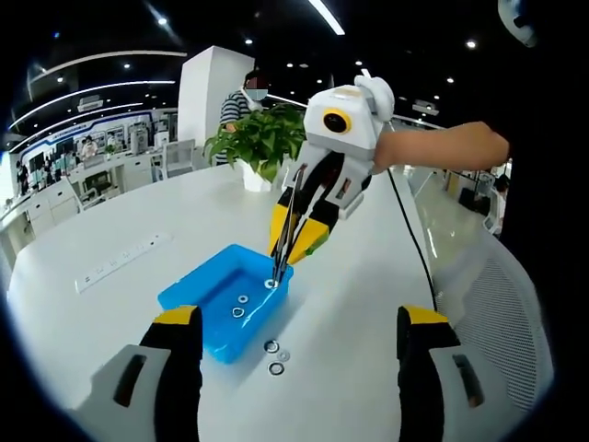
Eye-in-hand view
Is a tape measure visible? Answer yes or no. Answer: no
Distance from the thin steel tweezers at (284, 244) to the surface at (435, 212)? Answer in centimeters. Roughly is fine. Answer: 402cm
